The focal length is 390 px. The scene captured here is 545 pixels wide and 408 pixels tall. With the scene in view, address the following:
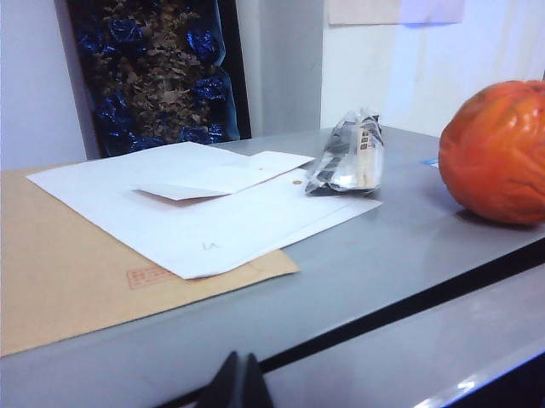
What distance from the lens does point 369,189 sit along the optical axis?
24.2cm

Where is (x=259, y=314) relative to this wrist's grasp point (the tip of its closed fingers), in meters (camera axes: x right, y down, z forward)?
(0.002, 0.002, 0.045)

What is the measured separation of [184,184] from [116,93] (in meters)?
0.30

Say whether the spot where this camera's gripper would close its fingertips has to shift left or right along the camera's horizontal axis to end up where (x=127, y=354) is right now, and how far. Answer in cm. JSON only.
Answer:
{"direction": "left", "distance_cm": 3.9}

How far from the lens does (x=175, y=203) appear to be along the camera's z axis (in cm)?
23.3

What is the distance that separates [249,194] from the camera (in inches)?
9.72

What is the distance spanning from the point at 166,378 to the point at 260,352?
29 millimetres

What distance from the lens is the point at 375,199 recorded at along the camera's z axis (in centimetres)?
24.3

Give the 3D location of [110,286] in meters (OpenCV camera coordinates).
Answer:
(-0.067, 0.032, 0.154)

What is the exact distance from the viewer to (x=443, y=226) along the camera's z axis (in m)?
0.21

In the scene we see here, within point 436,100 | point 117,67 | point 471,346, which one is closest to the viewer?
point 471,346

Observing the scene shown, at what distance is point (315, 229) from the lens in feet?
0.67

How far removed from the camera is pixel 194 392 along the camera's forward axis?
0.11 metres

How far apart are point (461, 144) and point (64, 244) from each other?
20.3 cm

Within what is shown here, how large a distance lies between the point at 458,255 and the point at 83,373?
0.517 feet

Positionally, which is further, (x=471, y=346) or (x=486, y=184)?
(x=486, y=184)

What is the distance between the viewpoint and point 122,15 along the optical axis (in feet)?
1.64

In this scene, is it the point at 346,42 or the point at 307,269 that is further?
the point at 346,42

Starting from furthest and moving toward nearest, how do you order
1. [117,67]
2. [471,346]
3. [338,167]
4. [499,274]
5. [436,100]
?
[436,100] → [117,67] → [338,167] → [499,274] → [471,346]

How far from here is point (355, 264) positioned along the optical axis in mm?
172

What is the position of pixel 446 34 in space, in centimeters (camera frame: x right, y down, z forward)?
(28.3, -29.0, 66.0)

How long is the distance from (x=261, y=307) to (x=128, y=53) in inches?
18.51

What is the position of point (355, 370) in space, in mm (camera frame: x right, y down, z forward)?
(23, 50, 117)

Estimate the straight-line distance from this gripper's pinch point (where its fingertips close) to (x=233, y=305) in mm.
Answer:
50

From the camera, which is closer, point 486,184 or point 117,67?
point 486,184

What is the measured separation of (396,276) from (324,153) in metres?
0.18
